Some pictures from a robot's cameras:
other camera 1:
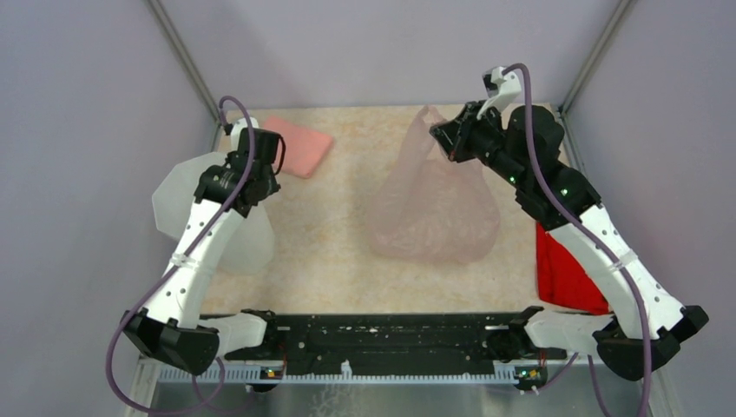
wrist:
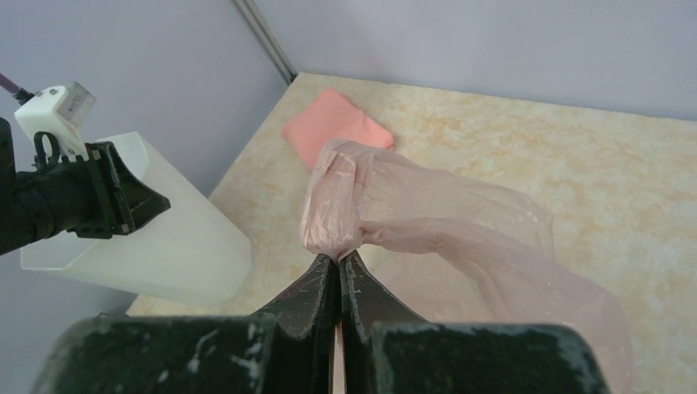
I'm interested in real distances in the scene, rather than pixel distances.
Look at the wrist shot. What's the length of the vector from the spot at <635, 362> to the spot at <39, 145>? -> 67.5 cm
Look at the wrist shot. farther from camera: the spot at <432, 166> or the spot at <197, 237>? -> the spot at <432, 166>
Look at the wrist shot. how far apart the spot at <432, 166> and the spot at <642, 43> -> 33.2 cm
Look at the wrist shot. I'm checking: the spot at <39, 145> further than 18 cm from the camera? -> yes
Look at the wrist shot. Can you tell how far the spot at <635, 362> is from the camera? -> 40.6 cm
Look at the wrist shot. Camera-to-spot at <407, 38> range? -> 66.9 cm
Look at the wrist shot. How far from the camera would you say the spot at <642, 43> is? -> 47.0 cm
